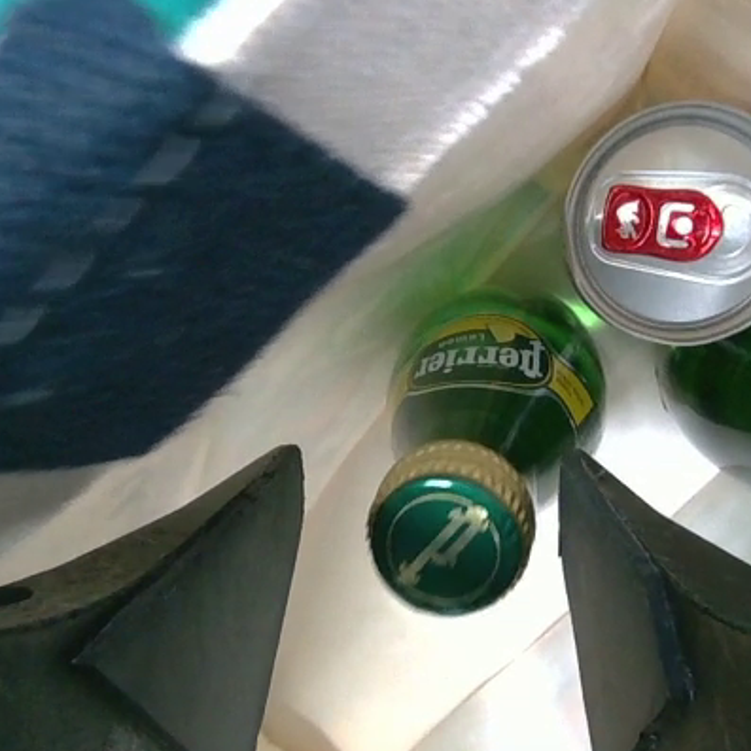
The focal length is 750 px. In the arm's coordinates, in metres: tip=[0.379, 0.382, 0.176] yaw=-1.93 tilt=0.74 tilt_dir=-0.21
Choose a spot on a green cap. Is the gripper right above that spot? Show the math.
Green cap: at (451, 530)
Where the gripper would land: (426, 463)
Offset right in the picture ≈ 0.009 m
Offset up in the picture ≈ -0.004 m
Picture right, in the arm's axes = (cos(yaw), sin(yaw)) = (cos(-1.93), sin(-1.93)) = (-0.352, -0.936)
Picture up, in the arm's axes = (-sin(yaw), cos(yaw)) = (0.936, -0.352)
Move = offset right × picture right + offset up × picture up = 0.009 × (-0.352, -0.936) + (-0.004) × (0.936, -0.352) = (-0.007, -0.007) m
Goal = tip + move = (0.379, 0.382) + (-0.007, -0.007) = (0.372, 0.375) m
Distance to move = √((-0.007)² + (-0.007)²) = 0.010 m
Lined up (within 0.02 m)? 0.010 < 0.02, so yes
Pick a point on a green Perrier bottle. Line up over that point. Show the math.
Green Perrier bottle: at (487, 392)
Where the gripper would land: (426, 463)
Offset right in the picture ≈ 0.010 m
Offset up in the picture ≈ 0.010 m
Picture right, in the arm's axes = (cos(yaw), sin(yaw)) = (cos(-1.93), sin(-1.93)) = (-0.352, -0.936)
Picture up, in the arm's axes = (-sin(yaw), cos(yaw)) = (0.936, -0.352)
Move = offset right × picture right + offset up × picture up = 0.010 × (-0.352, -0.936) + 0.010 × (0.936, -0.352) = (0.006, -0.013) m
Goal = tip + move = (0.379, 0.382) + (0.006, -0.013) = (0.385, 0.369) m
Distance to move = √(0.006² + (-0.013)²) = 0.014 m
Already lined up (within 0.02 m)? 0.014 < 0.02, so yes
